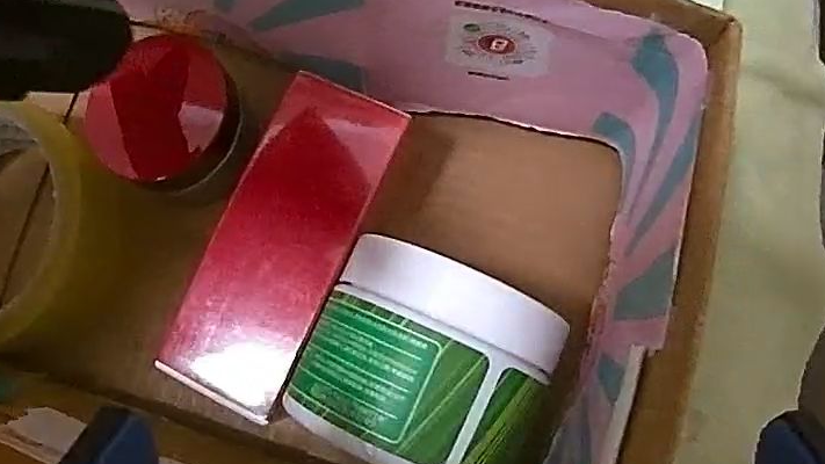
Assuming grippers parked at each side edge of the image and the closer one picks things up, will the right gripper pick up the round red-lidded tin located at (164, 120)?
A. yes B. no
B
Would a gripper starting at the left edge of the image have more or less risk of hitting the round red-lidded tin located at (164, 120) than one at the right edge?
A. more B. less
A
